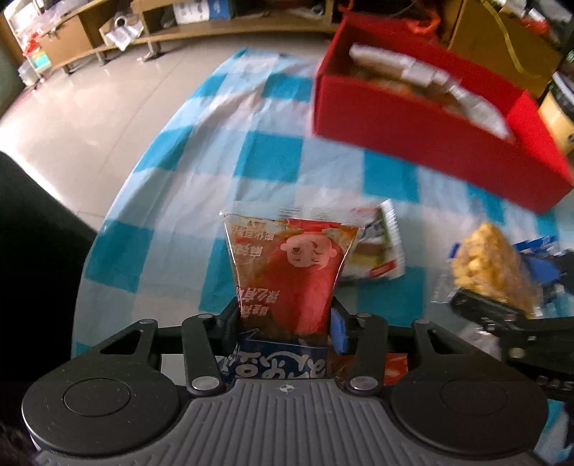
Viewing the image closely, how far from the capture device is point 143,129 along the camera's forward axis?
2.145 feet

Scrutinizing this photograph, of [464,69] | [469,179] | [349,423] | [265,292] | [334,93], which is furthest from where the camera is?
[464,69]

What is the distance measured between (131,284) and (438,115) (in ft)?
0.92

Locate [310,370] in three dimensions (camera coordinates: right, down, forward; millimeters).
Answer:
(12, 61, 119)

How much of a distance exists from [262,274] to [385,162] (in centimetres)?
16.7

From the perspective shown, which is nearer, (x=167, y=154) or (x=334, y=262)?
(x=334, y=262)

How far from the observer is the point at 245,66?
11.75 inches

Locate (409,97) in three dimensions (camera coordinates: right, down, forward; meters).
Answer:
(0.095, -0.113, 0.170)

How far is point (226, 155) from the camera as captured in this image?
232 millimetres

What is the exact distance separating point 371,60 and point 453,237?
18.0 cm

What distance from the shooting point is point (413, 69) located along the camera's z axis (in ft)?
0.65

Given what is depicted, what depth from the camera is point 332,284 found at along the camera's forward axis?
135 mm

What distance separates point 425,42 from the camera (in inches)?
9.48

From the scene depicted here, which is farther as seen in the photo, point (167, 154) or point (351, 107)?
point (167, 154)

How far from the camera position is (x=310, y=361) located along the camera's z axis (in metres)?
0.12

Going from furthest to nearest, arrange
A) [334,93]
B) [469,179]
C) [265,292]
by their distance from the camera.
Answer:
[469,179], [334,93], [265,292]

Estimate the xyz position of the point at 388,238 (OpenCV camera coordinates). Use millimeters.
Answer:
(73, -3, 184)

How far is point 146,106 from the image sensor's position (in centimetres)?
70.1

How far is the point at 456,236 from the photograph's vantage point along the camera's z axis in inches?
7.93

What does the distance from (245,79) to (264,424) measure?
0.34 meters

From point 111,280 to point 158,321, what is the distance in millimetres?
57

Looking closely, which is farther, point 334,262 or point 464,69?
point 464,69

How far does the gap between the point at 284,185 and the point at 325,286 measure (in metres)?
0.11
